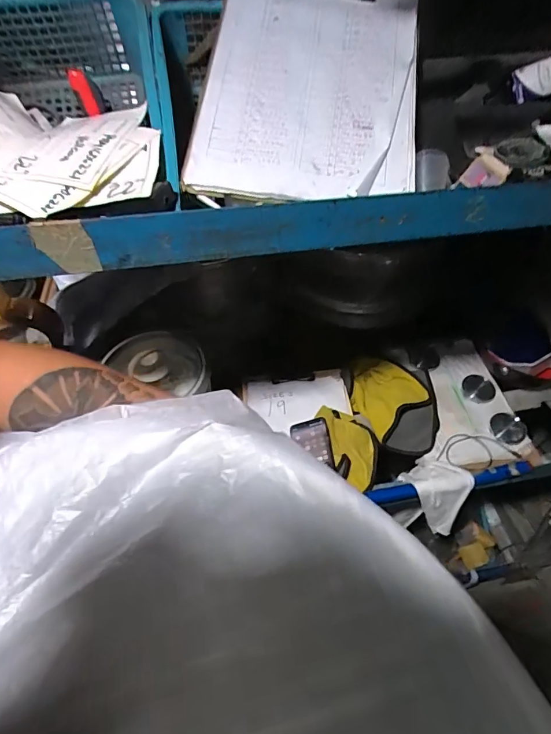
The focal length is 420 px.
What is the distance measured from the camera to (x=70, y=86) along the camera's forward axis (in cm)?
54.9

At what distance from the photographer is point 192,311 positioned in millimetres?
1031

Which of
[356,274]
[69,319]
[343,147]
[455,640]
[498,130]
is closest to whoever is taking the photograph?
[455,640]

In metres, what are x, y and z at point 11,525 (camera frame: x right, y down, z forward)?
(-0.201, 0.121, 0.330)

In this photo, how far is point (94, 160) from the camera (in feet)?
1.286

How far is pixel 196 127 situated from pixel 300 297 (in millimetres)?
715

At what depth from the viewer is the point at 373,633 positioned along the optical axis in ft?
0.843

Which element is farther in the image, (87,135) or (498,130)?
(498,130)

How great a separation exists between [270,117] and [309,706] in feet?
1.585

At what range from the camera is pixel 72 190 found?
0.375m

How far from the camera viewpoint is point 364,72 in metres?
0.448

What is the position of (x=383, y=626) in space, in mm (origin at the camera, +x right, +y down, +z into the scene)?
(66, 159, 258)

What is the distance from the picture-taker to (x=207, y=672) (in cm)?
25.9

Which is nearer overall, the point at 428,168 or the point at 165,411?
the point at 165,411

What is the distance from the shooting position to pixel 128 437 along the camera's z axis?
0.347m

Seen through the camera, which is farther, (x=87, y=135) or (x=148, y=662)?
(x=87, y=135)

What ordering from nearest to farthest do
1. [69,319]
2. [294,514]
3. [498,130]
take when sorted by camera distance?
[294,514]
[498,130]
[69,319]

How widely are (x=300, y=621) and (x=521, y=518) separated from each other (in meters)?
1.477

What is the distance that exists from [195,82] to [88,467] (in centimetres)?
50.8

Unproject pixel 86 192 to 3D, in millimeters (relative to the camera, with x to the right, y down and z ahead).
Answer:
(-167, -154, 377)

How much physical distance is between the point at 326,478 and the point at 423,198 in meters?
0.269

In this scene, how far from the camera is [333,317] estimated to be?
1182 millimetres

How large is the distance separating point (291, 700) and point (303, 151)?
434 millimetres
